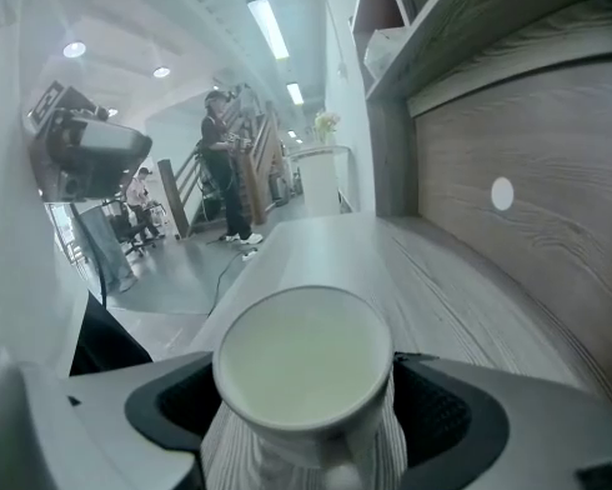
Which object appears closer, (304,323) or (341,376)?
(341,376)

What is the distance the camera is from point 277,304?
0.105 m

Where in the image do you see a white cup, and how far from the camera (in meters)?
(301, 364), 0.079 meters

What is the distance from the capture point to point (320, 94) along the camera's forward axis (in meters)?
3.114

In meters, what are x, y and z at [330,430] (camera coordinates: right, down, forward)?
(0.010, 0.077, 0.057)

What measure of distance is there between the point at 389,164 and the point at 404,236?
0.237 m

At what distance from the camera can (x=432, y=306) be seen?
0.638 ft

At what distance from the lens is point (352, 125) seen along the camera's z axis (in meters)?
1.330

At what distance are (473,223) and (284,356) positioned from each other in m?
0.401

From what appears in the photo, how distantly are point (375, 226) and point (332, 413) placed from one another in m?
0.468

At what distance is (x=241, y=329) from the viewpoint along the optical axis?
9.5 cm

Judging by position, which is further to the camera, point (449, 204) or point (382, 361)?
point (449, 204)

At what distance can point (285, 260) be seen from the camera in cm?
38.0

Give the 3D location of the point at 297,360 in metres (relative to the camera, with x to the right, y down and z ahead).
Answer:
(-0.004, 0.056, 0.081)

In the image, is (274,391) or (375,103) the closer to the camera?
(274,391)

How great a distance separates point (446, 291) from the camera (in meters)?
0.212

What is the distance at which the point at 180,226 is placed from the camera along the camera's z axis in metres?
3.074

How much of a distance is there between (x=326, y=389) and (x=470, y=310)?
215 mm
